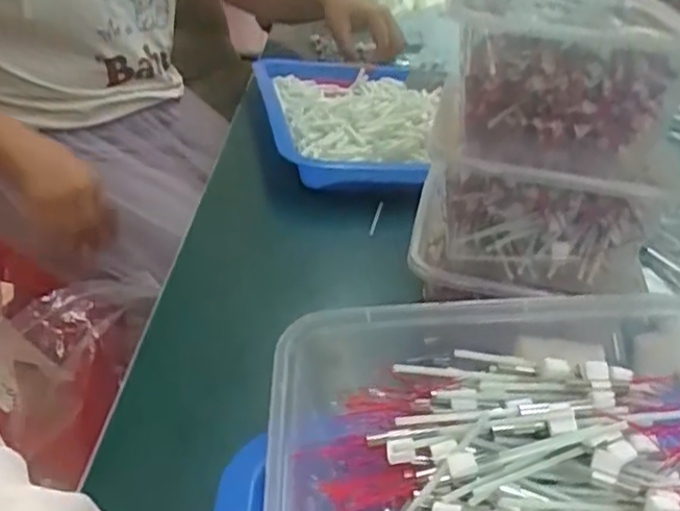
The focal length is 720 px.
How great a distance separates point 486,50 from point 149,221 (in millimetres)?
628

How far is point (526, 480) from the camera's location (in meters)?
0.22

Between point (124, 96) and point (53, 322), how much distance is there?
318mm

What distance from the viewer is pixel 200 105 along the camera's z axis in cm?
107.5

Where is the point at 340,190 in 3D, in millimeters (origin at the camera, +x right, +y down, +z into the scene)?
(0, -52, 578)

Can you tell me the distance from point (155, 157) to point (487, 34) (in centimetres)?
70.6

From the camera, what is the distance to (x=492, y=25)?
0.33m

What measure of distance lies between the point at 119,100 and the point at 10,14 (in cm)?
15.5

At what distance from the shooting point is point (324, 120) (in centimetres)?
64.3

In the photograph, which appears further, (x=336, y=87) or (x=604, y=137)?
(x=336, y=87)

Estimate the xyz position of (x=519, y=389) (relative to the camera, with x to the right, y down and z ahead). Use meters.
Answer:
(0.060, 0.045, 0.239)

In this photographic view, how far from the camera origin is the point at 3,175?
0.82m

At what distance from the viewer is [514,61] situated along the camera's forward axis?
33.4 cm

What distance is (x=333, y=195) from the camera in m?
0.57

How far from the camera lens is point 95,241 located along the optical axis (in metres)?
0.86

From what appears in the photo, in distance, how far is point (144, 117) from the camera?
926 millimetres

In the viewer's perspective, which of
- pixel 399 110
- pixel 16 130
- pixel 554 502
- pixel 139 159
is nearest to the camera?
pixel 554 502

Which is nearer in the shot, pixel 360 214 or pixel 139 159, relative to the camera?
pixel 360 214

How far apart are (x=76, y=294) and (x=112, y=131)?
232 mm

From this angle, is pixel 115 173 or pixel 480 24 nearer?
pixel 480 24

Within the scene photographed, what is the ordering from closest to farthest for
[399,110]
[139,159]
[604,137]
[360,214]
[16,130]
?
[604,137] → [360,214] → [399,110] → [16,130] → [139,159]

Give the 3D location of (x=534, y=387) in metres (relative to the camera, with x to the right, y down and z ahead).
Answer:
(0.065, 0.044, 0.238)

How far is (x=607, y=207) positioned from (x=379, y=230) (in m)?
0.20
